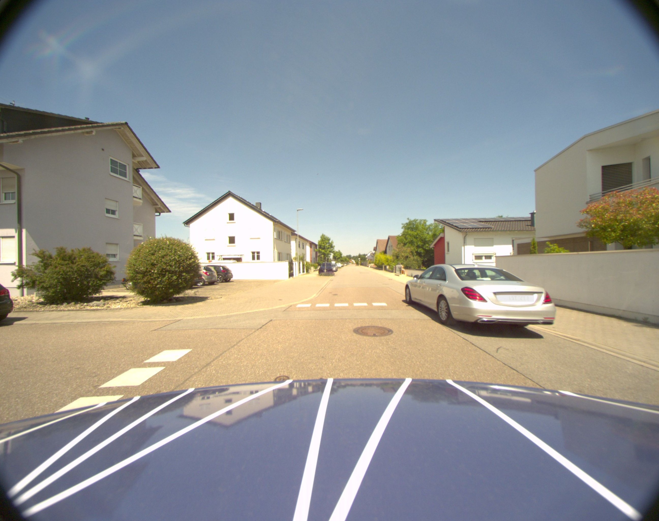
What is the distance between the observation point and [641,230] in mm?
6588

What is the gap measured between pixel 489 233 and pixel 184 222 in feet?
109

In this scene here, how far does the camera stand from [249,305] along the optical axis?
31.3 feet

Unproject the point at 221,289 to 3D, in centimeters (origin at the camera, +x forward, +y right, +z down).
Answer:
(1517, -714, 172)

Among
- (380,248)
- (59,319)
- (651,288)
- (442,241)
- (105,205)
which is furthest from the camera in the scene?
(380,248)

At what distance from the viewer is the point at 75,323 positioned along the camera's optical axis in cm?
705

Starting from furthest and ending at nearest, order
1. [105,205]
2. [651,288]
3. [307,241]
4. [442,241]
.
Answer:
1. [307,241]
2. [442,241]
3. [105,205]
4. [651,288]

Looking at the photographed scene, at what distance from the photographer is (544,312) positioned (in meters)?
3.73

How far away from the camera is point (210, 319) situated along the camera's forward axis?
7.45 meters

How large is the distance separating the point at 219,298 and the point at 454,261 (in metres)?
21.6

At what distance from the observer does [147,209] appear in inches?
792

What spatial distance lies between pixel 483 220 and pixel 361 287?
1806cm

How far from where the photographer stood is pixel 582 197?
35.8 ft

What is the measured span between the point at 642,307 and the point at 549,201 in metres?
9.53

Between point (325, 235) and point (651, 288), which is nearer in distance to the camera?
point (651, 288)

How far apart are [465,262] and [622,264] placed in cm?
1626

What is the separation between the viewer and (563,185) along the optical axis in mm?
11914

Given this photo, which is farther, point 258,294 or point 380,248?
point 380,248

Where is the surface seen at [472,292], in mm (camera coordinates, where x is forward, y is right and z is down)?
(4595, 2811, 593)

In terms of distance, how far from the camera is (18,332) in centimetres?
631

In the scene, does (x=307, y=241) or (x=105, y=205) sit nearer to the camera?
(x=105, y=205)

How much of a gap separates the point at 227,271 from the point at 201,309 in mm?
11369

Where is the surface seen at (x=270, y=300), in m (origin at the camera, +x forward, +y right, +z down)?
(10.66, -2.77, 1.74)
